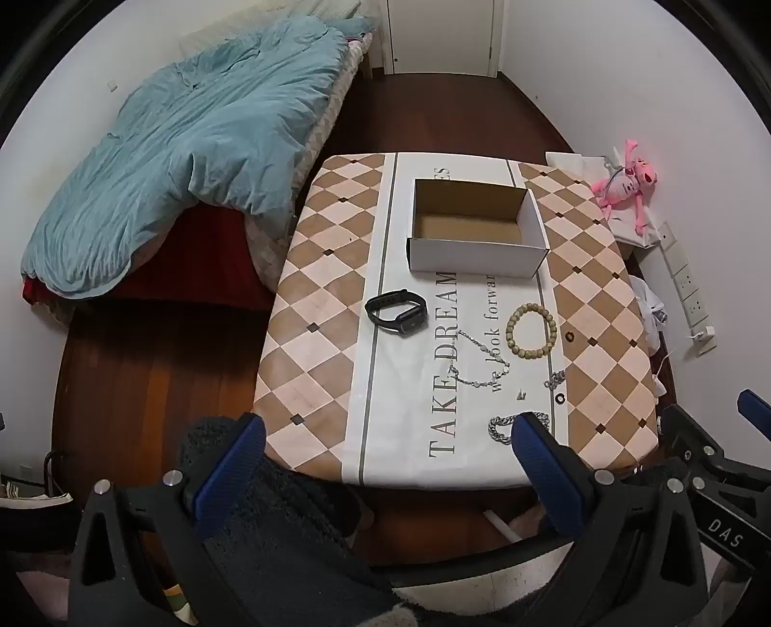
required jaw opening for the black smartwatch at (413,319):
6.8 centimeters
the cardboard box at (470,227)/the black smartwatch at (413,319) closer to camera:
the black smartwatch
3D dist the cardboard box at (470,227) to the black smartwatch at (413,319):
19.4 centimeters
